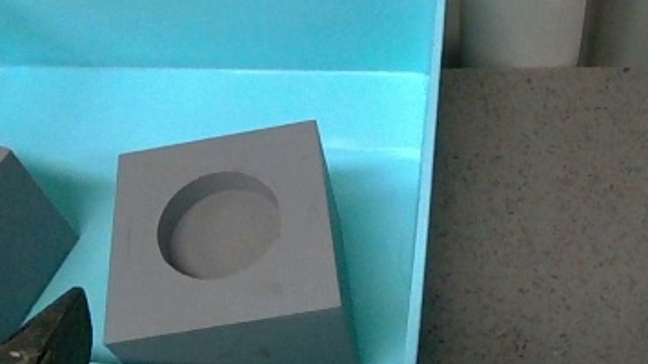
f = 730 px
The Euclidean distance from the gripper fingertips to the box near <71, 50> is 411 mm.
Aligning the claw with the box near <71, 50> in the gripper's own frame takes 166 mm left and 111 mm down.
